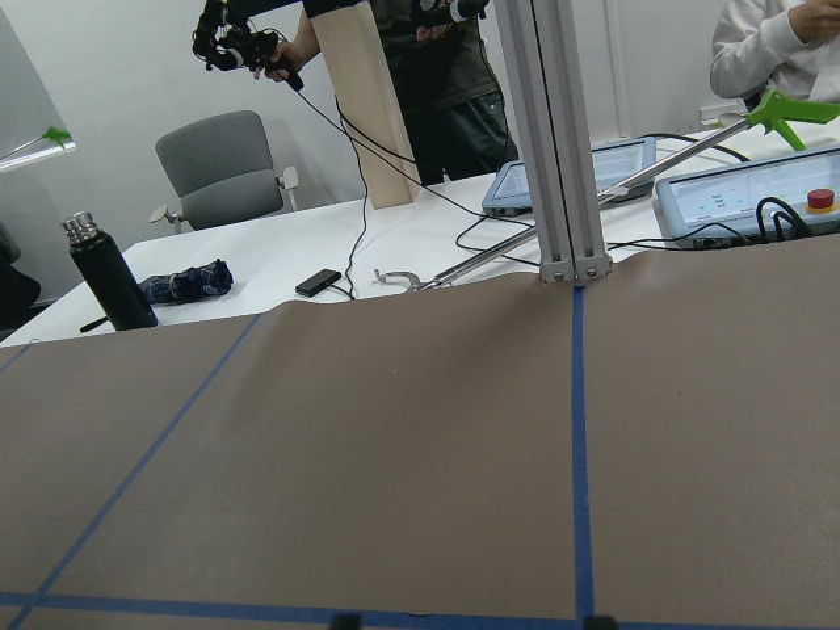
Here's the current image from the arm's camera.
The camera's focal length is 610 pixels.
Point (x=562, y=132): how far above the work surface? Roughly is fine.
16 centimetres
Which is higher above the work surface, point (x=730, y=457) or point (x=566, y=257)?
point (x=566, y=257)
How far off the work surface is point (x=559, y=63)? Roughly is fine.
22 centimetres
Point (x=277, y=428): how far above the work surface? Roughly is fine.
0 centimetres
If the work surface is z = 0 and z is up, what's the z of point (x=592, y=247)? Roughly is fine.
4 centimetres
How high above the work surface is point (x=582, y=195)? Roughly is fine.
9 centimetres
